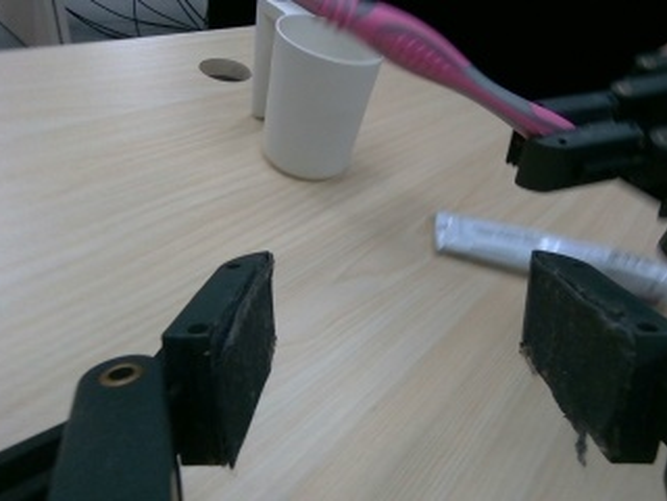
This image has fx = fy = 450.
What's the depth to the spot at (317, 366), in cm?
Around 23.4 cm.
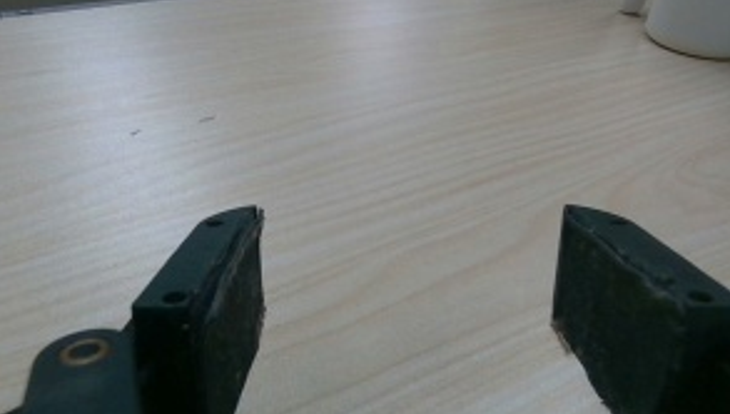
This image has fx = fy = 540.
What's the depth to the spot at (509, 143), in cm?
Around 24.7 cm.
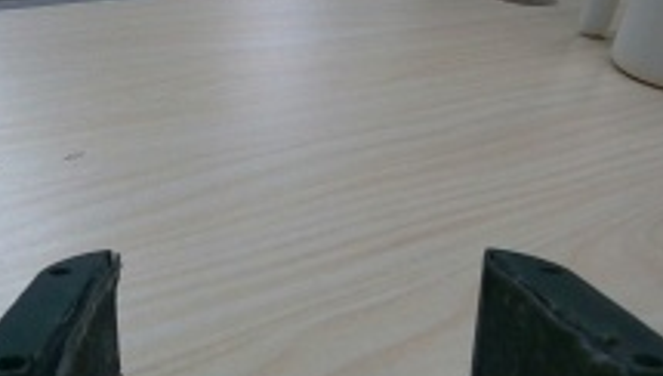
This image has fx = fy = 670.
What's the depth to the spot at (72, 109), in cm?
Around 28.4 cm.
